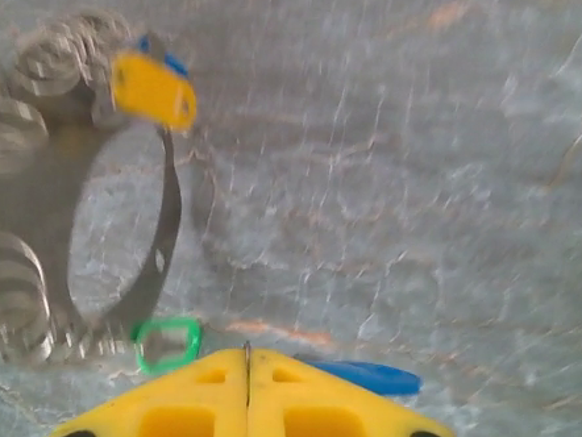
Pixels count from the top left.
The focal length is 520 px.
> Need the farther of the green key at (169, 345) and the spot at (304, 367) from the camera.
the green key at (169, 345)
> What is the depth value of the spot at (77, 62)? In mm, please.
175 millimeters
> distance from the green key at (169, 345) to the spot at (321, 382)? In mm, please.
191 millimeters
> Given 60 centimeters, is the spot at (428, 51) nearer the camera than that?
yes
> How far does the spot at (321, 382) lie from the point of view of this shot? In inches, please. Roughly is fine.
3 inches
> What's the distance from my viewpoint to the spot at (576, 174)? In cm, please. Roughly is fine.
21 centimeters
